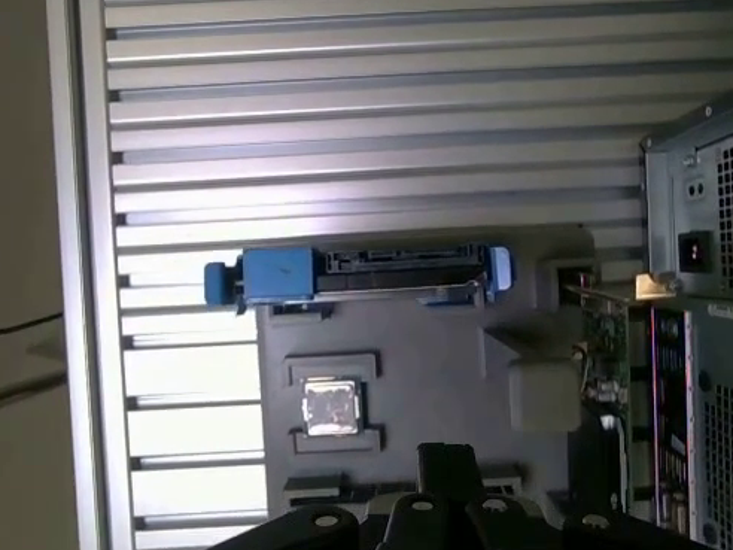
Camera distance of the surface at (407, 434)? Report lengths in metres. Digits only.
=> 0.37
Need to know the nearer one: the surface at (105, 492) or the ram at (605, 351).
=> ram at (605, 351)
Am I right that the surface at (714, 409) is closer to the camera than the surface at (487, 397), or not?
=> Yes
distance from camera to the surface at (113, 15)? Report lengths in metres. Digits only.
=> 0.39
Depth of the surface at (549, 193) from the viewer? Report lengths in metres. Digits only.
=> 0.37
